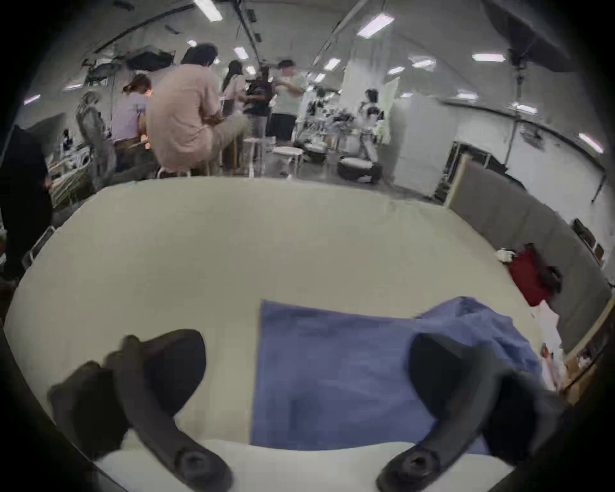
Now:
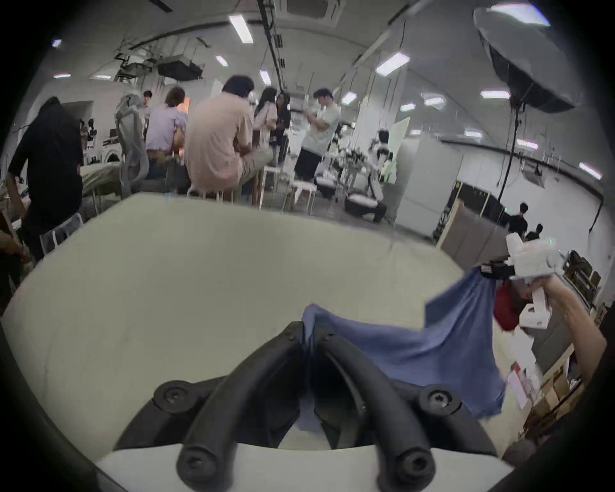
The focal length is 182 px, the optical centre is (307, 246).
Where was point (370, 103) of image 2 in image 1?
[354, 67]
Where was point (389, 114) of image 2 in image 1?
[377, 77]
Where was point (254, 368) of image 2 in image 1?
on the gripper
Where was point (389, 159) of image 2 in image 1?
[381, 119]
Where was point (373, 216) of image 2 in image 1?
[369, 178]
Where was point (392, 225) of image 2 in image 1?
[391, 186]
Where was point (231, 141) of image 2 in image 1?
[195, 112]
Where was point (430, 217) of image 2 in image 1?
[431, 177]
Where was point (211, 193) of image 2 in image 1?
[183, 171]
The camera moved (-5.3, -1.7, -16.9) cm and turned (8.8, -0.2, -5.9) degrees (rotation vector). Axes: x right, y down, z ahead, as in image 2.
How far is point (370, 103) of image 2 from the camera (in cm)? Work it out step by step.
Same point in image 1: (354, 67)
Lens distortion: too large to triangulate
Estimated depth ≈ 420.1 cm
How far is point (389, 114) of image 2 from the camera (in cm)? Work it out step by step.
Same point in image 1: (377, 77)
Lens distortion: too large to triangulate
Estimated depth ≈ 430.9 cm
